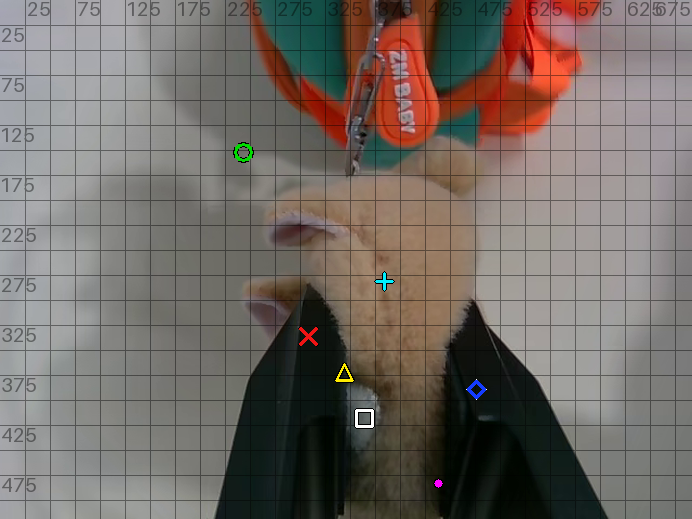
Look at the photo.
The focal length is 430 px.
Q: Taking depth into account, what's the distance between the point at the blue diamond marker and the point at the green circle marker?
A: 0.205 m
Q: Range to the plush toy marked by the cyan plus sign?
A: 0.069 m
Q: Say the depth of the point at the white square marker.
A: 0.065 m
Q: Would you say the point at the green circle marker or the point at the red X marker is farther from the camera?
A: the point at the green circle marker
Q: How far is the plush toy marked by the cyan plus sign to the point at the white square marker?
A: 0.021 m
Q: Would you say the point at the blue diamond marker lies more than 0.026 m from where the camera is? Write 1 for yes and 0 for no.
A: 1
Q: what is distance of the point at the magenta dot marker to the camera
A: 0.064 m
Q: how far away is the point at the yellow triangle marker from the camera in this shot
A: 0.061 m
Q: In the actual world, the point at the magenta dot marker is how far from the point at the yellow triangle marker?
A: 0.023 m
